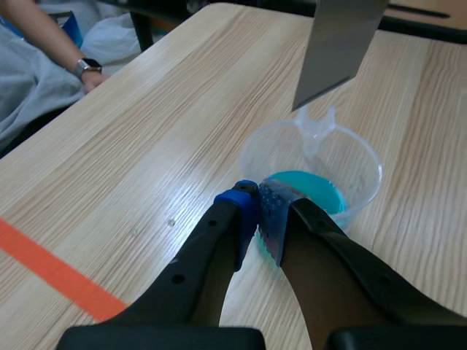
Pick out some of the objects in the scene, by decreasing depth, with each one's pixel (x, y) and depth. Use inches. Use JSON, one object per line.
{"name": "smartwatch", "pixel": [85, 64], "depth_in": 26.7}
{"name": "orange tape strip", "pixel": [91, 297], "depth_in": 9.0}
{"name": "clear plastic cup", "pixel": [329, 151], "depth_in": 8.9}

